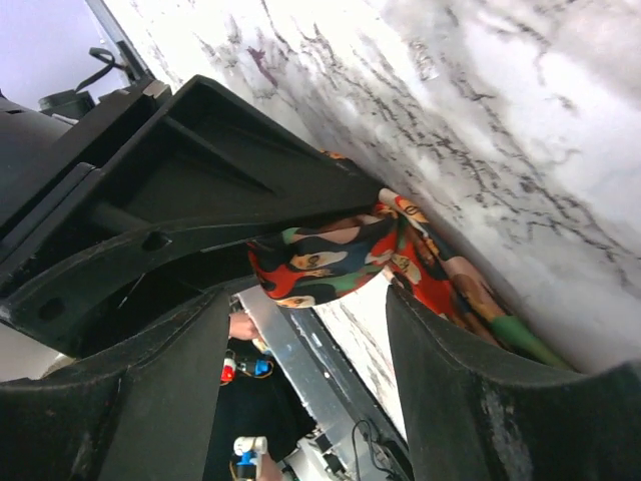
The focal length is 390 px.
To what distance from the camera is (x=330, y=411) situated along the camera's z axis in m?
0.584

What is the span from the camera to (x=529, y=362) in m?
0.076

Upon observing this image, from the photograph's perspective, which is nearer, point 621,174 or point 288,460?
point 621,174

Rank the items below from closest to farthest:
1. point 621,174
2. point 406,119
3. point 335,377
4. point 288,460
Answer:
point 621,174, point 406,119, point 335,377, point 288,460

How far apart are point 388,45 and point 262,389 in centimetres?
100.1

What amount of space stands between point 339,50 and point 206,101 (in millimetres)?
53

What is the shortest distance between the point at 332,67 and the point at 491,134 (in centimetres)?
7.0

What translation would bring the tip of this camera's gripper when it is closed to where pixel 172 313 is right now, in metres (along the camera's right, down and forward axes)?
(-0.054, 0.008, 0.007)

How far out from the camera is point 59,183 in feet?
0.377

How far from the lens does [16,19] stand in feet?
2.036

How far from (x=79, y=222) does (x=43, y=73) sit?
787mm

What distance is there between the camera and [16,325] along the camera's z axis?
100 millimetres

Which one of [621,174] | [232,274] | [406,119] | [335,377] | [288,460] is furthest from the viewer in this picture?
[288,460]

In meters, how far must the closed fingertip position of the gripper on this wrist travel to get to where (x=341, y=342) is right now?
0.195

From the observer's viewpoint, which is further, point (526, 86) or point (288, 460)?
point (288, 460)

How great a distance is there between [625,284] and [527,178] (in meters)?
0.032

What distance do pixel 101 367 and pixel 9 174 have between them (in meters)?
0.091

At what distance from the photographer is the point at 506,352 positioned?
83mm

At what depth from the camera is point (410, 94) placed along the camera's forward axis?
0.380ft

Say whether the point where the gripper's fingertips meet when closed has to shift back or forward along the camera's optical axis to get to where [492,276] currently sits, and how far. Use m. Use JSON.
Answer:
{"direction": "back", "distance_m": 0.024}

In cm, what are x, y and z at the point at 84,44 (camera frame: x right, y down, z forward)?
(-43.3, -35.9, 70.5)

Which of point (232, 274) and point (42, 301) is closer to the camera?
point (42, 301)

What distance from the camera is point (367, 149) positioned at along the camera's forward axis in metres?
0.151

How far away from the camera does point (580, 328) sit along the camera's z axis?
0.344 ft

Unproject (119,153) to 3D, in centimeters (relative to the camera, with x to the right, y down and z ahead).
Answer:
(-6.3, -2.7, 12.1)

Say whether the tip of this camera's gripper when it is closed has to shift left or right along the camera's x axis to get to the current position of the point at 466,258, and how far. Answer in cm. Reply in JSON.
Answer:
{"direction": "right", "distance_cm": 5.4}

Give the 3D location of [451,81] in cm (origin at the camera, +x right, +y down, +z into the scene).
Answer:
(3.3, -4.1, 10.1)
